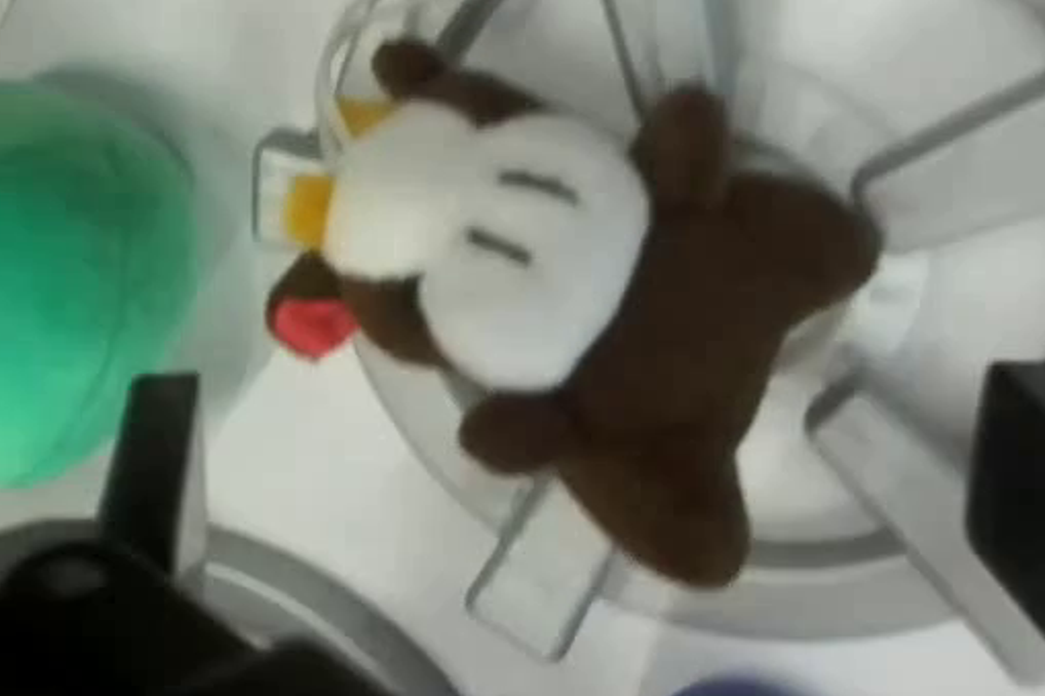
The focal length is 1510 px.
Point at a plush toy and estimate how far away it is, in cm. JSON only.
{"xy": [598, 272], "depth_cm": 19.8}
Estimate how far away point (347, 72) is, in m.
0.253
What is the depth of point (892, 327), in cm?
22.9
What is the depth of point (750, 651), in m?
0.263
